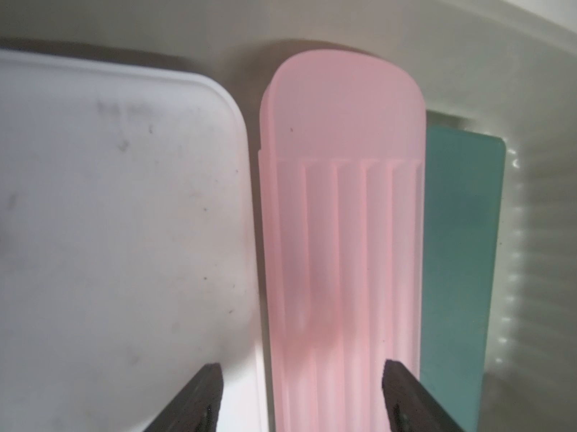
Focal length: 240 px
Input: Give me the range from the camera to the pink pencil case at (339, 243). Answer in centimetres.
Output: 11.4 centimetres
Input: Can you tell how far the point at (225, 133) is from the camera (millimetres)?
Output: 97 millimetres
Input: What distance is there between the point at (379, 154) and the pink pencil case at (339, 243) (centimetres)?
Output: 4.4 centimetres
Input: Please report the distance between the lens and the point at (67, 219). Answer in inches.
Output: 3.1 inches
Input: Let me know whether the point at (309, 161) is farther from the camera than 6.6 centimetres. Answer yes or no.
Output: Yes
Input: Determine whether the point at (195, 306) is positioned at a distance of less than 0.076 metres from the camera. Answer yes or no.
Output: No
